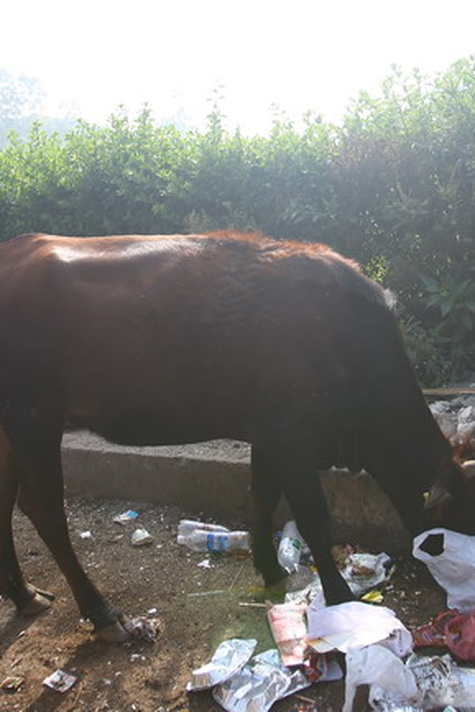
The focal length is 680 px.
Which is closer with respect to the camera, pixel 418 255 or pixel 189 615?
pixel 189 615

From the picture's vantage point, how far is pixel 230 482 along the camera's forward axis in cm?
437

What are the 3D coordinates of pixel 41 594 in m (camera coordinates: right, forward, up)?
(-1.05, 3.66, -1.28)

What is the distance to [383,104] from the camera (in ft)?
19.7

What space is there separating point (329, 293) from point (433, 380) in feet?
8.63

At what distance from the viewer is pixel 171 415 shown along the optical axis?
10.7ft

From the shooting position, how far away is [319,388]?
10.5ft

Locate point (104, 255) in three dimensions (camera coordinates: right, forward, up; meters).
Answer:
(-0.62, 3.29, 0.47)

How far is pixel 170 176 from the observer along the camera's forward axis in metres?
6.63

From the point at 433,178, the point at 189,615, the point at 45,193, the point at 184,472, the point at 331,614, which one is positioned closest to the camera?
the point at 331,614

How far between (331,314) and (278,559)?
1.46 m

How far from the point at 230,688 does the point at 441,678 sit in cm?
86

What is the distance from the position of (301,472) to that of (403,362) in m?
0.79

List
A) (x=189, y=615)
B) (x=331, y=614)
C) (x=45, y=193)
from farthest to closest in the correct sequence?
(x=45, y=193) > (x=189, y=615) > (x=331, y=614)

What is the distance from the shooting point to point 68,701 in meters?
2.84

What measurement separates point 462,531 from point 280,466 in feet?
3.29

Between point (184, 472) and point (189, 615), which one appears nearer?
point (189, 615)

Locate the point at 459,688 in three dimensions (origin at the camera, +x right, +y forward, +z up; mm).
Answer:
(873, 2552, -1308)

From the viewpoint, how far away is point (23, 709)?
2.82 m

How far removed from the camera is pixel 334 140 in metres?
6.16

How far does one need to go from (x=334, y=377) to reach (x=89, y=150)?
504 cm

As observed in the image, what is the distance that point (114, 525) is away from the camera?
4.52 metres
